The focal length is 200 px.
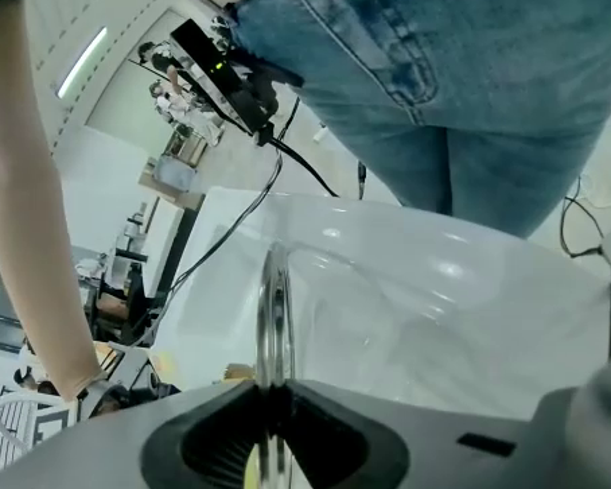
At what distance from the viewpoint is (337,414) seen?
0.059 metres

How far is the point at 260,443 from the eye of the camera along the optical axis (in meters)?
0.074

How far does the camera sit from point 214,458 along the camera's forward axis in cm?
4.7

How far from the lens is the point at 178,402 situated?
0.177 feet

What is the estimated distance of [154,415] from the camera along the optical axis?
0.137ft

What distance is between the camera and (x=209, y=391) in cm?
6.8

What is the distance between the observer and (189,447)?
3.6 cm

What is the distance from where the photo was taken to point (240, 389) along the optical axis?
76 mm

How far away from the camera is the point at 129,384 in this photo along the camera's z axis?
0.347 feet
